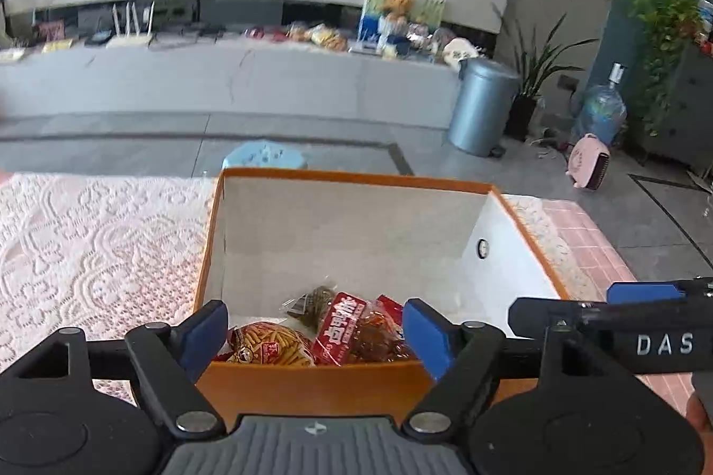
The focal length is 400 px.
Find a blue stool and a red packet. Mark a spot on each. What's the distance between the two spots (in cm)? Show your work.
Blue stool: pixel (255, 153), depth ~ 111.3 cm
Red packet: pixel (329, 350), depth ~ 29.7 cm
Offset in the image plane ~ 33.3 cm
Depth offset = 111.3 - 29.7 = 81.6 cm
Distance = sqrt(offset in the image plane**2 + depth offset**2) = sqrt(33.3**2 + 81.6**2) = 88.1 cm
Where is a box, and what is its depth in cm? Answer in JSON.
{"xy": [285, 230], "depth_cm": 41.5}
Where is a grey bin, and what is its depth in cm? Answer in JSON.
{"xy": [488, 84], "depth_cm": 145.1}
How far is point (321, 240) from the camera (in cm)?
42.9
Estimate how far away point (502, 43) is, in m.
1.78
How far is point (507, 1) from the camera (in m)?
1.65
